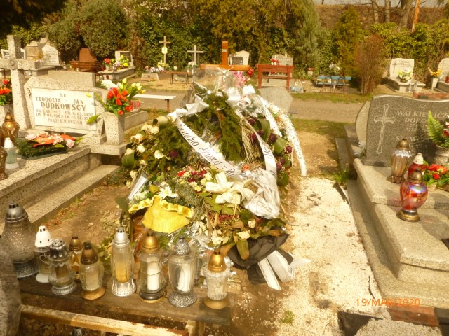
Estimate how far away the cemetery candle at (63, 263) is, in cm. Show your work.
Edge pixels: (59, 238), (63, 295)
Actual span ~ 23.6 cm
Span in the image = sqrt((63 - 59)**2 + (295 - 238)**2) = 57 px
Focal length ~ 360 px
Distance = focal length * actual span / span in the image = 360 * 23.6 / 57 = 149.1 cm
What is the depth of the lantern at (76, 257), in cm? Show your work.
Edge pixels: (81, 241), (76, 278)
Actual span ~ 17.3 cm
Span in the image = sqrt((81 - 76)**2 + (278 - 241)**2) = 37 px
Distance = focal length * actual span / span in the image = 360 * 17.3 / 37 = 168.3 cm
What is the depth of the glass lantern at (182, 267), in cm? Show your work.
Edge pixels: (182, 235), (182, 307)
Actual span ~ 28.9 cm
Span in the image = 307 - 235 = 72 px
Distance = focal length * actual span / span in the image = 360 * 28.9 / 72 = 144.5 cm
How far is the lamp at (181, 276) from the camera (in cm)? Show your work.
Edge pixels: (182, 235), (181, 307)
Actual span ~ 28.9 cm
Span in the image = sqrt((182 - 181)**2 + (307 - 235)**2) = 72 px
Distance = focal length * actual span / span in the image = 360 * 28.9 / 72 = 144.5 cm
